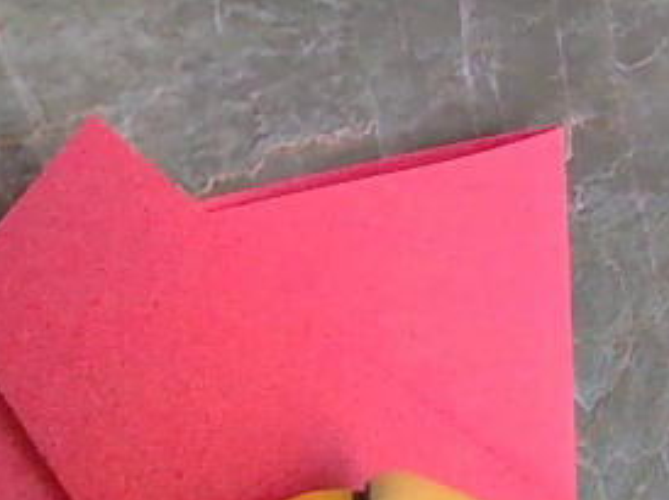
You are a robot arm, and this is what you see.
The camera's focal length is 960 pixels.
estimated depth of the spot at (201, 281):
78 mm
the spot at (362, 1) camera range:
98 mm
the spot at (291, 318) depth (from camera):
85 mm
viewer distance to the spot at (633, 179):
145 mm
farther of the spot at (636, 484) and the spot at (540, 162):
the spot at (636, 484)
